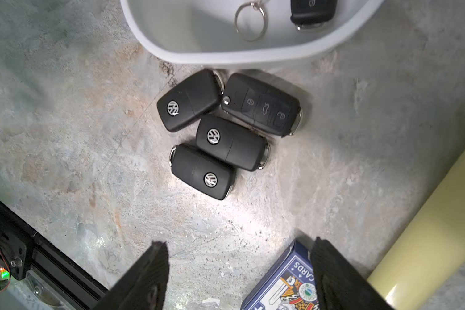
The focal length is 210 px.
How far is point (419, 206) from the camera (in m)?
0.16
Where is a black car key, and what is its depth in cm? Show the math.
Pixel: (197, 169)
Edge pixels: (170, 156), (231, 186)
Span in pixels = √((231 − 170)² + (186 − 156)²) = 68 px
Actual span ≈ 6.6 cm
Depth = focal length × actual span / span in pixels = 210 × 6.6 / 68 = 20.4 cm
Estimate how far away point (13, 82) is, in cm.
27.6
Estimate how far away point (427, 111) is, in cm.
15.6
